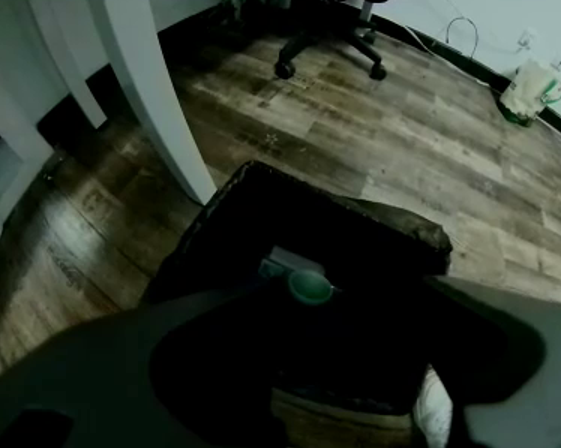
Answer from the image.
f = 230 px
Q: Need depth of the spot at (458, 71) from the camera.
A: Around 823 mm.
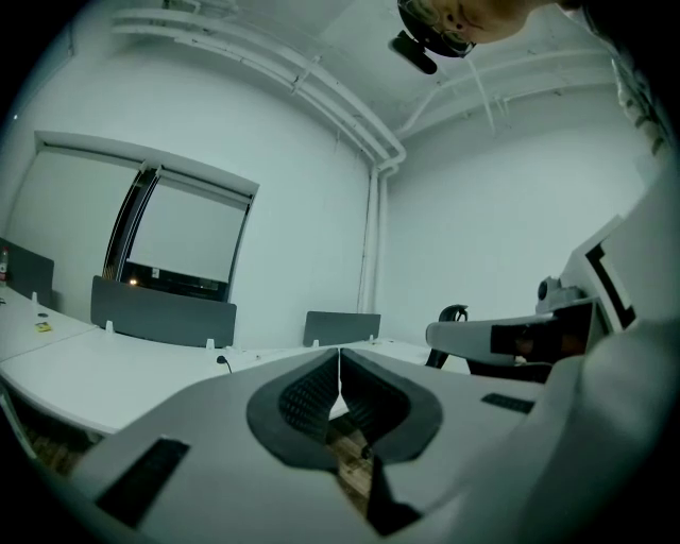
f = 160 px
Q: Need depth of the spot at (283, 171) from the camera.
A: Around 1067 mm.
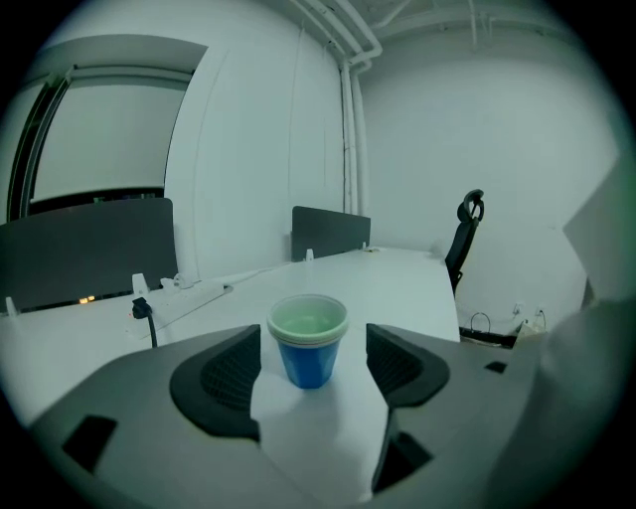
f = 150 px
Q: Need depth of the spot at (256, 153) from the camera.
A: Around 564 mm.
